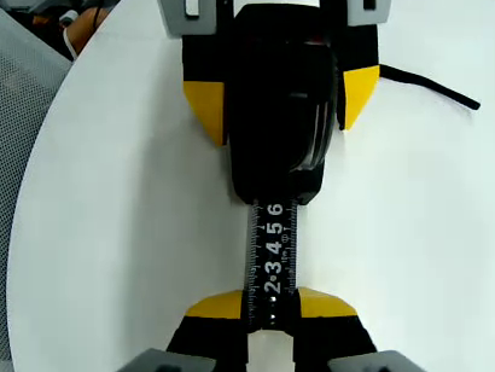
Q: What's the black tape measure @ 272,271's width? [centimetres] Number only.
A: 2.2
